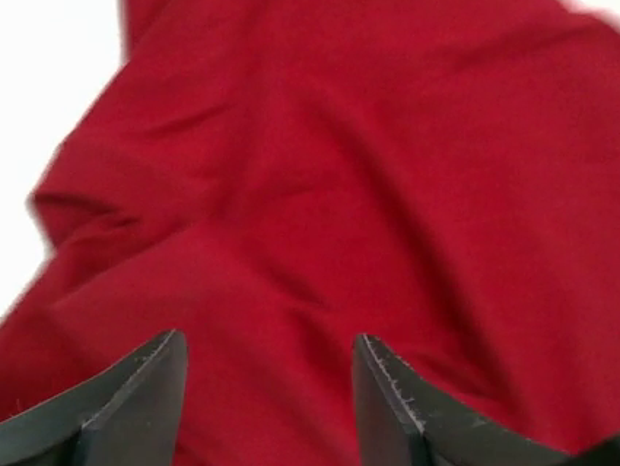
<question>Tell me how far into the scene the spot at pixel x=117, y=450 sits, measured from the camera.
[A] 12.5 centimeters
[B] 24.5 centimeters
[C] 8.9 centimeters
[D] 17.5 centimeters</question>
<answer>[C] 8.9 centimeters</answer>
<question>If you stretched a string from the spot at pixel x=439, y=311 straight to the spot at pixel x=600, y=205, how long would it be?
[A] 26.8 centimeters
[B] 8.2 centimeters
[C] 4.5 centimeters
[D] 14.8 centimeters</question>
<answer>[D] 14.8 centimeters</answer>
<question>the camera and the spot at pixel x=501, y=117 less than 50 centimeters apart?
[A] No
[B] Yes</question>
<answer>[B] Yes</answer>
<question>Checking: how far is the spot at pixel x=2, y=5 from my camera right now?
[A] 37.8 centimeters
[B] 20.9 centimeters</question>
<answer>[B] 20.9 centimeters</answer>
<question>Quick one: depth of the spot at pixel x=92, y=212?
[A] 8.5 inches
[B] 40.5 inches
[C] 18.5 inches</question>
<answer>[A] 8.5 inches</answer>
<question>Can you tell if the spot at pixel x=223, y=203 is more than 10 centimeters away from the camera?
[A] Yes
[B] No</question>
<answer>[A] Yes</answer>
